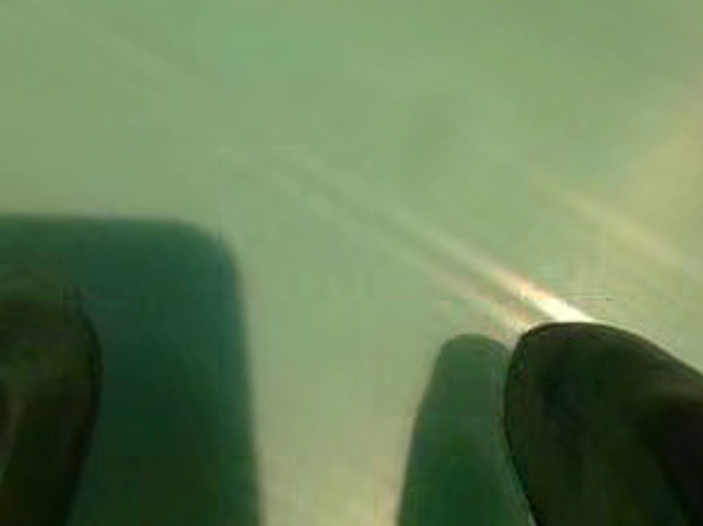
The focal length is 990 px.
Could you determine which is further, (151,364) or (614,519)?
(151,364)

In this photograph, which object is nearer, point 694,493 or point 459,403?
point 694,493

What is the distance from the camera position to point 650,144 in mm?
136

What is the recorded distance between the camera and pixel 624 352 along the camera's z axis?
9.4 centimetres

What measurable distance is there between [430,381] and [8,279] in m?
0.053

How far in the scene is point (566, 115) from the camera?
135 millimetres

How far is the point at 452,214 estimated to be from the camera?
128mm

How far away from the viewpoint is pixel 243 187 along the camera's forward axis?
0.407 ft

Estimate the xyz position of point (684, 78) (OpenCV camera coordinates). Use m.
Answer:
(0.046, -0.025, 0.140)

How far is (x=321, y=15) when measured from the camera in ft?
0.431

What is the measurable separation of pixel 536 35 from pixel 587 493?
0.237 ft

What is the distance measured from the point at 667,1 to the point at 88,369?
98 millimetres

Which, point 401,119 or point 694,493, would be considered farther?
point 401,119

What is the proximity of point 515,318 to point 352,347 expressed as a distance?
2.1 centimetres

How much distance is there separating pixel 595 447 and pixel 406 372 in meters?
0.039

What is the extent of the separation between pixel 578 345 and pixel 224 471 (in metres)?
0.043

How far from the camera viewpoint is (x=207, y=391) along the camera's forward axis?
11.6cm

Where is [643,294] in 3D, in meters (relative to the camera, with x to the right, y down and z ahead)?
(0.038, 0.004, 0.130)

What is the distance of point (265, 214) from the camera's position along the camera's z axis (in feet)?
0.405

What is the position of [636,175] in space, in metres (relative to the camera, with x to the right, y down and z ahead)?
(0.038, -0.011, 0.135)

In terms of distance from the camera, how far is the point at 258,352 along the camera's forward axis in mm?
119
